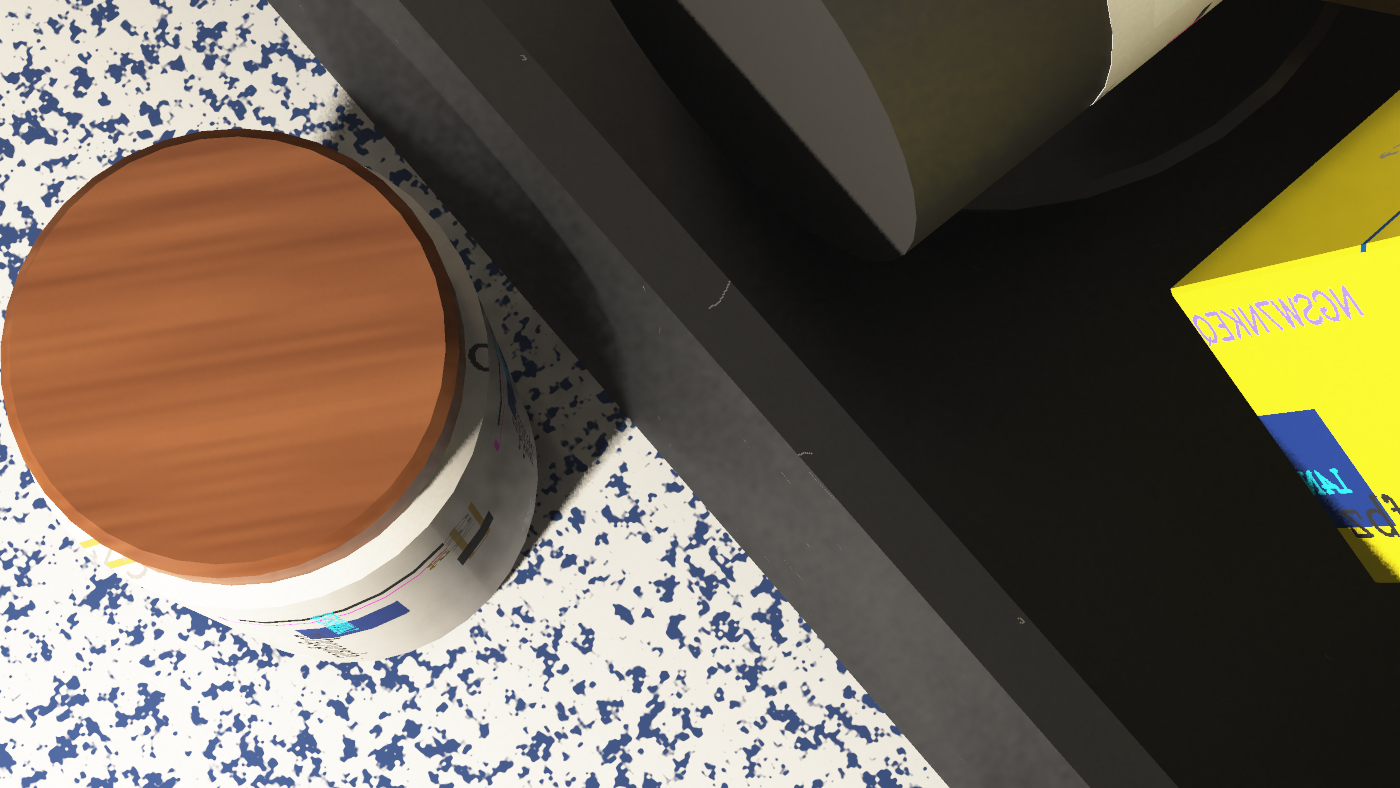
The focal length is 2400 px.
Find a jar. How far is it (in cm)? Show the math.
Pixel: (270, 396)
Edges: (177, 602), (382, 176)
Size in pixels = √((382 − 177)² + (602 − 176)²) = 473 px
Real size ≈ 7.8 cm
Depth = focal length × real size / size in pixels = 2400 × 7.8 / 473 = 39.6 cm
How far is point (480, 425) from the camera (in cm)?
40.2
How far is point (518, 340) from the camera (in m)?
0.532
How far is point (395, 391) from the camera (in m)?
0.383
